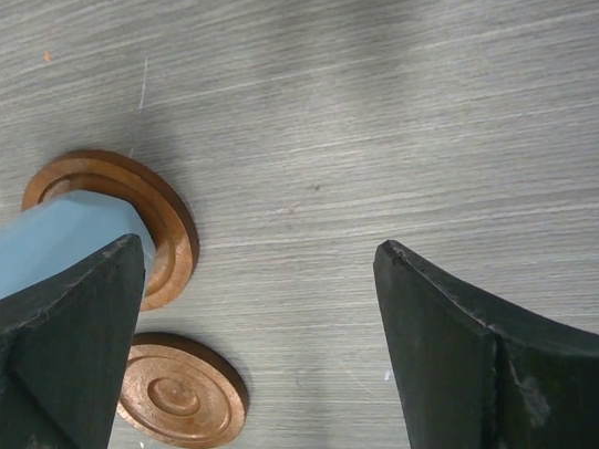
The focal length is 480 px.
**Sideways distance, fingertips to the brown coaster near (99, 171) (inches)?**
Left: 3.5 inches

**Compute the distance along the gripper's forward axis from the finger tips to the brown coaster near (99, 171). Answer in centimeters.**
9.4 centimeters

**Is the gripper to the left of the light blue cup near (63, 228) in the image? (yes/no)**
No

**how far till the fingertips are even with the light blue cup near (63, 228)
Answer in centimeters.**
4.6 centimeters

